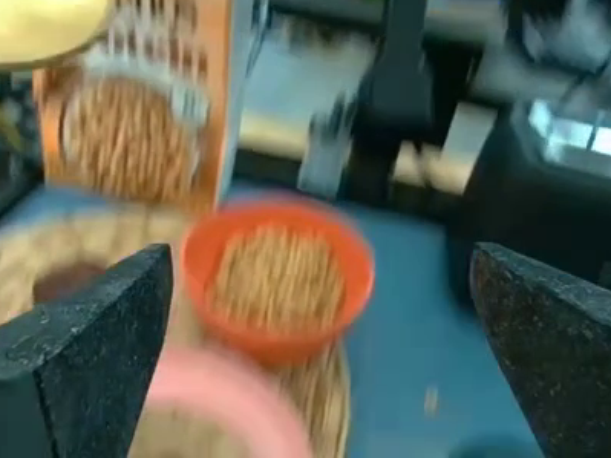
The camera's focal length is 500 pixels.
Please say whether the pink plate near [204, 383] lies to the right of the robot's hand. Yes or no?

No

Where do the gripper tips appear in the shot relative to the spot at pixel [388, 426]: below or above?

Above

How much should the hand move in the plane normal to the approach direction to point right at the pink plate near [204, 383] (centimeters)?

left by 6.4 and down by 19.0

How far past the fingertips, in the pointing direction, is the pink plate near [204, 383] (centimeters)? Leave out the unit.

17.9

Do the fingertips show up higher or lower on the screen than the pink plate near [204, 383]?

Higher

